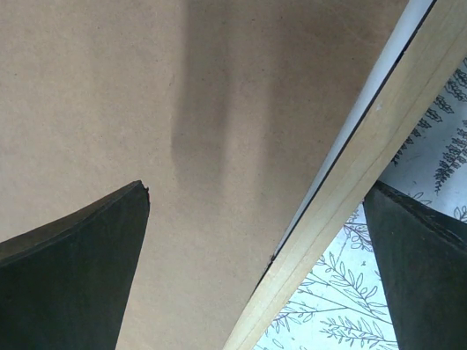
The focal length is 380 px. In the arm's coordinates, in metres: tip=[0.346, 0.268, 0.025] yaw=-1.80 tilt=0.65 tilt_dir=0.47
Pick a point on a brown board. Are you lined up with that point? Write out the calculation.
Brown board: at (112, 55)
Where the gripper would land if it went straight down: (266, 179)
Error right in the image: about -0.073 m
Error up in the image: about 0.047 m
Image right, in the arm's axes = (cos(yaw), sin(yaw)) = (cos(-1.80), sin(-1.80)) = (-0.227, -0.974)
Image up, in the arm's axes = (-sin(yaw), cos(yaw)) = (0.974, -0.227)
Move = error right * image right + error up * image up = -0.073 * (-0.227, -0.974) + 0.047 * (0.974, -0.227) = (0.062, 0.060) m
New position = tip + move = (0.346, 0.268) + (0.062, 0.060) = (0.408, 0.328) m
Distance to move = sqrt(0.062^2 + 0.060^2) = 0.086 m
Lined up (within 0.02 m)? 0.086 >= 0.02, so no
